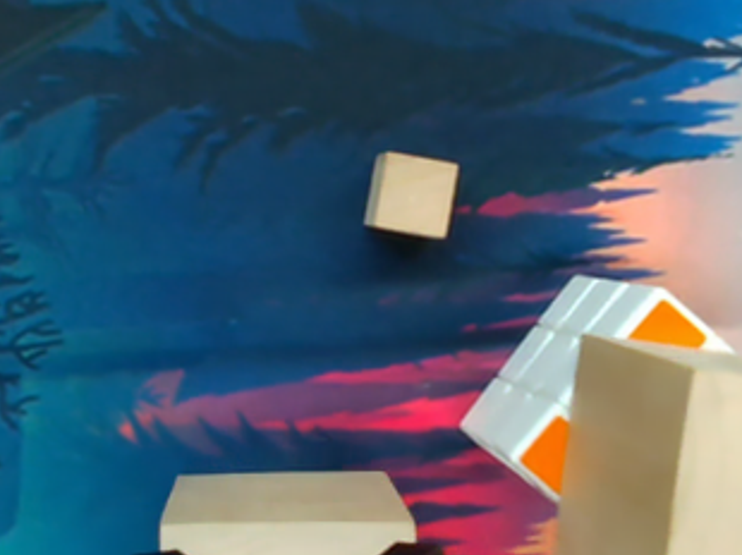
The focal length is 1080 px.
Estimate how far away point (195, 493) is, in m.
0.28
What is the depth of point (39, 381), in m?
0.30
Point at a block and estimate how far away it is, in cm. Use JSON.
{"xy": [286, 532], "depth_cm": 24.3}
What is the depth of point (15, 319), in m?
0.30
